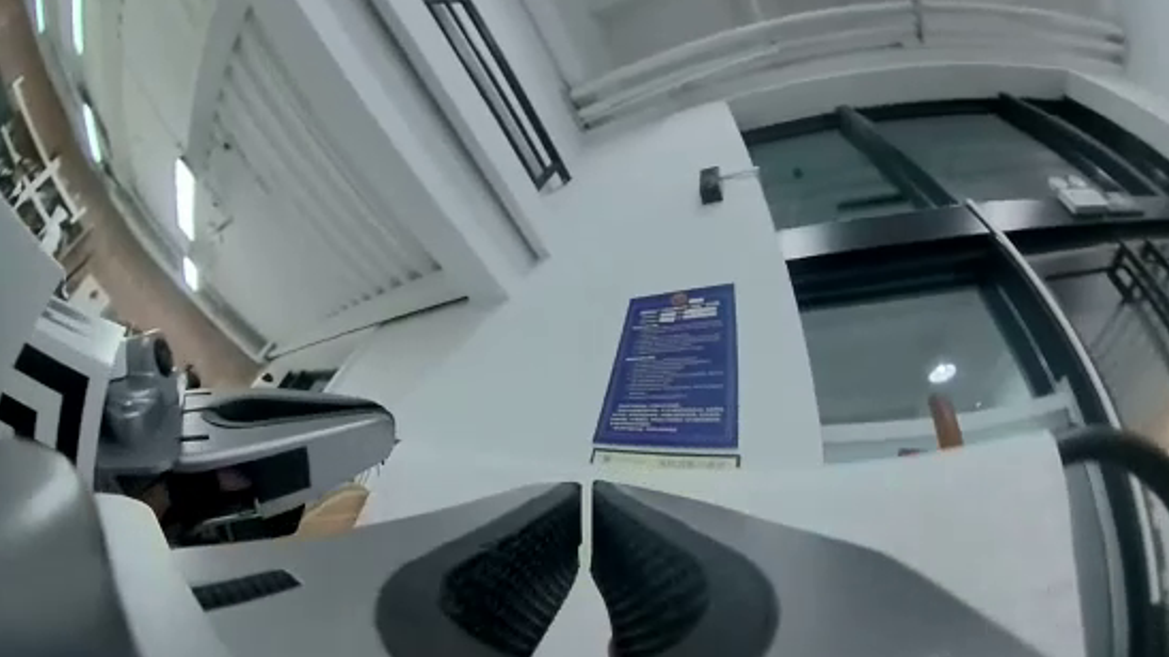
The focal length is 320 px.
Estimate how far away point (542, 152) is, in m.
2.135
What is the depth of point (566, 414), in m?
0.770
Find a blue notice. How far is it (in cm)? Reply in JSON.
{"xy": [677, 367], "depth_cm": 71.1}
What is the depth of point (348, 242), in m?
1.882
